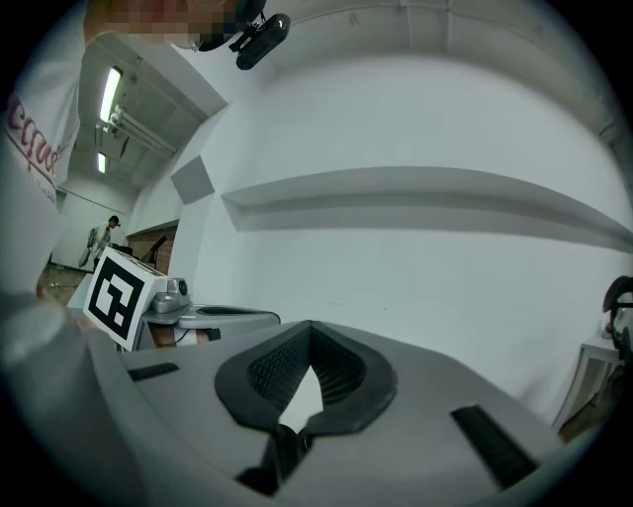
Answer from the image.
What's the distance to the point at x=228, y=292 from the camera position?
[a] 17.8 centimeters [b] 8.9 centimeters [c] 71.6 centimeters [d] 35.7 centimeters
c
Find the depth of the point at x=443, y=285.
[a] 73.7 centimeters [b] 41.5 centimeters
b
Please report the distance between the lens and the point at x=359, y=308.
[a] 204.1 centimeters [b] 24.6 centimeters [c] 100.8 centimeters [d] 49.8 centimeters
d
what depth is the point at x=229, y=176 at
[a] 113.1 centimeters [b] 325.5 centimeters [c] 191.9 centimeters [d] 66.7 centimeters
d
